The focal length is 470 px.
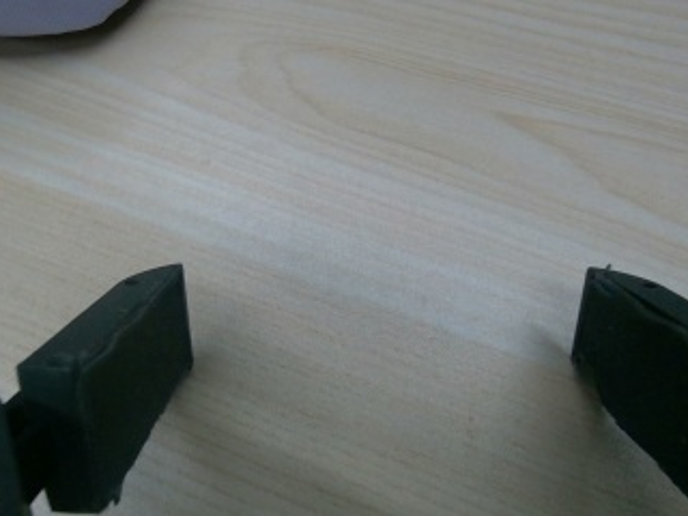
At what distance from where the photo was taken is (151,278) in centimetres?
8.0

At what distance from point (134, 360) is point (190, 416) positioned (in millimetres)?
35

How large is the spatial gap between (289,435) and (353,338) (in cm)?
2.5

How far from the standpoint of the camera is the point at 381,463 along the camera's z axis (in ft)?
0.309

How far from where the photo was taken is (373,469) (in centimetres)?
9.4

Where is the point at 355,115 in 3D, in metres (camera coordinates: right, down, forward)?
(0.003, -0.043, 0.139)

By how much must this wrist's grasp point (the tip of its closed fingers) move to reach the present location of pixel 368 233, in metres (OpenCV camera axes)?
(-0.002, -0.013, 0.007)

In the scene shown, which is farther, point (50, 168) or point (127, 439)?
point (50, 168)

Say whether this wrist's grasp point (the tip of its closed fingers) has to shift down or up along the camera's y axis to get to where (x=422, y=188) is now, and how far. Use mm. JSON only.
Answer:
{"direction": "up", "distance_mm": 25}

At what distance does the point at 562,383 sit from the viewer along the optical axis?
0.102 m

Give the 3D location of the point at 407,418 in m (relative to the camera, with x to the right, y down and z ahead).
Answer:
(0.013, 0.034, 0.098)

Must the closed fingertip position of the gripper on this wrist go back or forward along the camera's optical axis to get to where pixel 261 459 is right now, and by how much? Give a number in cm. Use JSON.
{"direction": "back", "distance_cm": 1.8}

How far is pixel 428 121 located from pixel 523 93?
33 mm

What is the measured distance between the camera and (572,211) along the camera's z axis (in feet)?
0.406

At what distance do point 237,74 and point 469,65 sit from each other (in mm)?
74

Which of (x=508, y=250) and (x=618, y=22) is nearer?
(x=508, y=250)

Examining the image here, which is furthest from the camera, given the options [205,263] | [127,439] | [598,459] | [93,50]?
[93,50]

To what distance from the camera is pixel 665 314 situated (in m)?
0.069

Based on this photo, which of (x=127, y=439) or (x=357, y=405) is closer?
(x=127, y=439)

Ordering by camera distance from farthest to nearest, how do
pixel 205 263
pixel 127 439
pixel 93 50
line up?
pixel 93 50, pixel 205 263, pixel 127 439

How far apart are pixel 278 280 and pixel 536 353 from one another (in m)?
0.062

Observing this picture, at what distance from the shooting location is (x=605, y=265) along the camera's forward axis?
0.381 feet

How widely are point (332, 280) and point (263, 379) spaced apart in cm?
2.8

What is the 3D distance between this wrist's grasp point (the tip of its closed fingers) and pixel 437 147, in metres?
0.047

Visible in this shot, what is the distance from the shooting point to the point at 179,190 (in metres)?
0.126

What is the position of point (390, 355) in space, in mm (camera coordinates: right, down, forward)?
(10, 22, 105)

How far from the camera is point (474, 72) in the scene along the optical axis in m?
0.148
